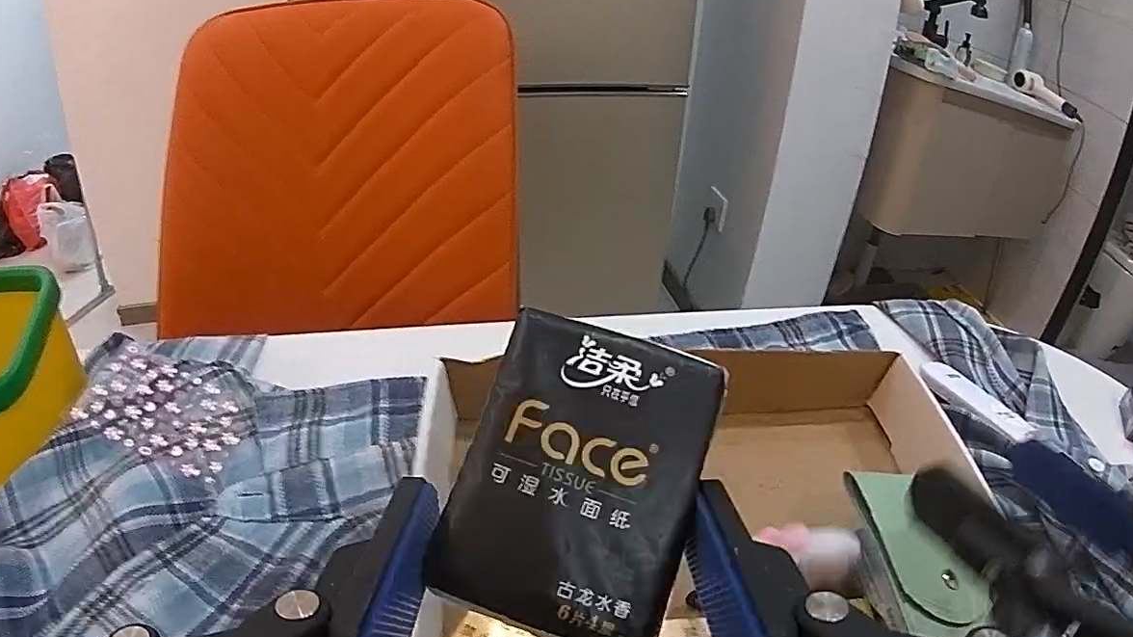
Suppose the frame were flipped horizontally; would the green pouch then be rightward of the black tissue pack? no
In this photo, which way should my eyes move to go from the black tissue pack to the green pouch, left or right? right
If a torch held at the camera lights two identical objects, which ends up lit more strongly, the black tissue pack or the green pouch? the black tissue pack
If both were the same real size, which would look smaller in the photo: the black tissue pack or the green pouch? the green pouch
